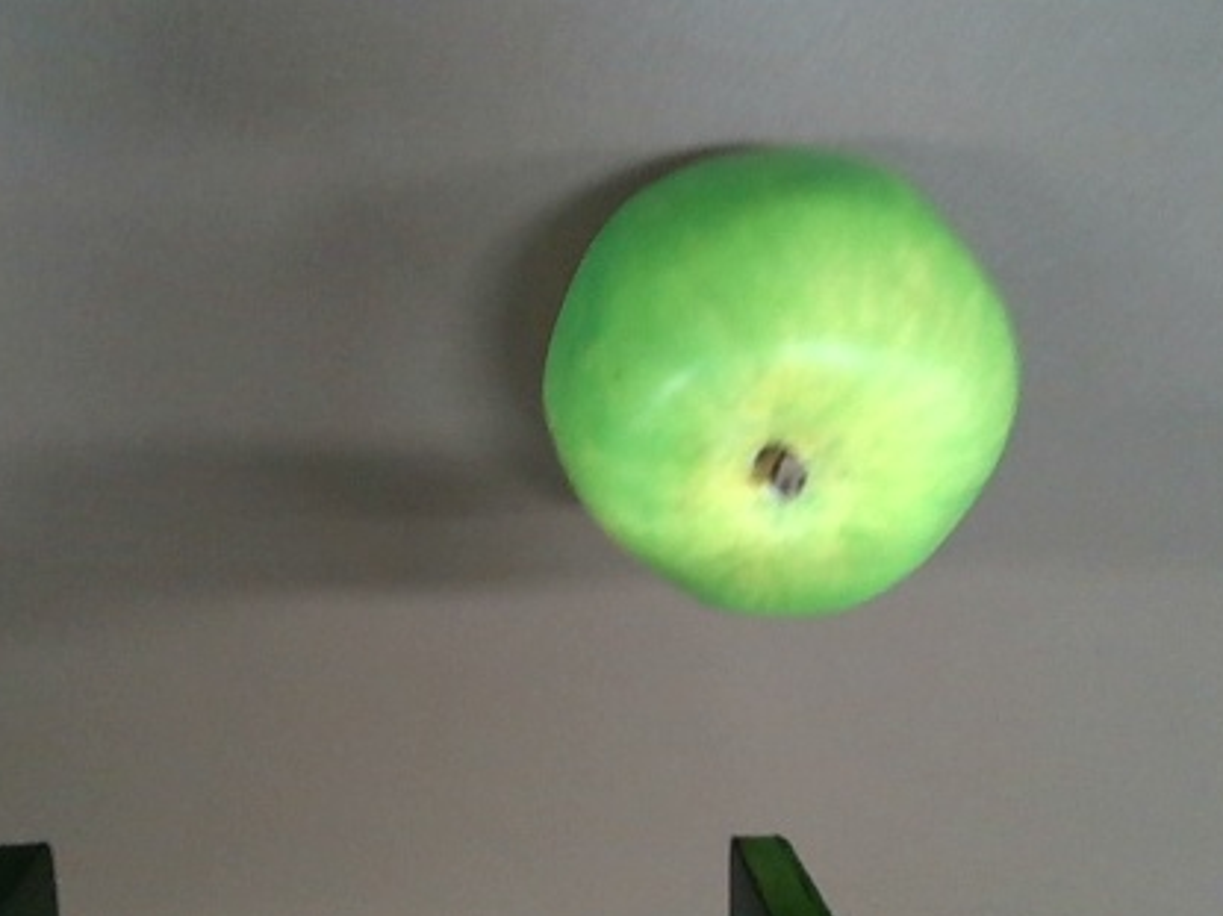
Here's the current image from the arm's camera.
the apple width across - 7.7 centimetres
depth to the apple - 17.1 centimetres
